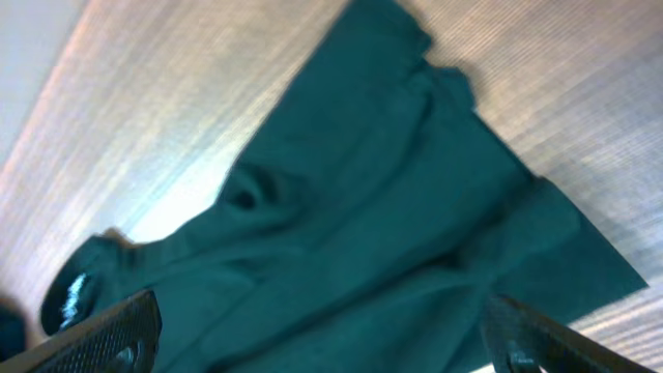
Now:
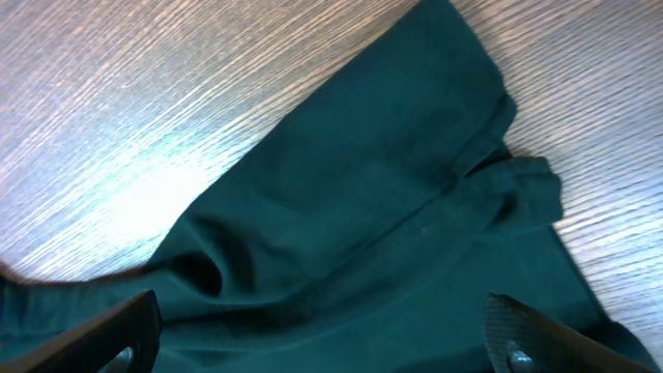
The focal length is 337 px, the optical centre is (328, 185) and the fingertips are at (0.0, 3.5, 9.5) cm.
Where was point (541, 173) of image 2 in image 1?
[448, 73]
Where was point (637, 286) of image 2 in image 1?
[554, 151]
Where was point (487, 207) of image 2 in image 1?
[415, 104]
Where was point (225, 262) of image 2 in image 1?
[258, 191]
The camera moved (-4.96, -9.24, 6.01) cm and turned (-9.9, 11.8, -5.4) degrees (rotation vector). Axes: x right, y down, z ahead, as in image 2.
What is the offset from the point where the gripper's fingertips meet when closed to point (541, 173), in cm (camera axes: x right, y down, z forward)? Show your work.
Same point in image 1: (448, 73)
Lens distortion: small
Corrected for the turn = (448, 73) rotated by (9.9, -11.8, 5.4) degrees = (393, 21)
Parallax in y = 21 - 173 = -152 px
Pixels from centre = 21 - 185 = -164 px
Depth = (focal length × move down - pixels from centre × move ahead) / parallax = (337 × (-9.24) - (-164) × 6.01) / (-152) = (-3113.88 - (-985.64)) / (-152) = -2128.24 / (-152) = 14.0 cm
Right of the camera = (x - centre x) × depth / focal length = (541 - 328) × 14.0 / 337 = 8.8 cm
Down from the camera = (y - centre y) × depth / focal length = (173 - 185) × 14.0 / 337 = -0.5 cm
From the fingertips = (right, down, depth) - fingertips = (8.8, -0.5, 14.0) - (0.0, 3.5, 9.5) = (8.8, -4.0, 4.5) cm
Would closing now pinch that exact spot? no
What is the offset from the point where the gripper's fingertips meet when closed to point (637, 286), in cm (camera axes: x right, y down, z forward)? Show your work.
Same point in image 1: (554, 151)
Lens distortion: small
Corrected for the turn = (554, 151) rotated by (9.9, -11.8, 5.4) degrees = (473, 114)
Parallax in y = 114 - 286 = -172 px
Pixels from centre = 114 - 185 = -71 px
Depth = (focal length × move down - pixels from centre × move ahead) / parallax = (337 × (-9.24) - (-71) × 6.01) / (-172) = (-3113.88 - (-426.71)) / (-172) = -2687.17 / (-172) = 15.6 cm
Right of the camera ≈ 14.5 cm
Down from the camera ≈ 4.7 cm
From the fingertips = (right, down, depth) - fingertips = (14.5, 4.7, 15.6) - (0.0, 3.5, 9.5) = (14.5, 1.2, 6.1) cm
Would closing now pinch that exact spot? no
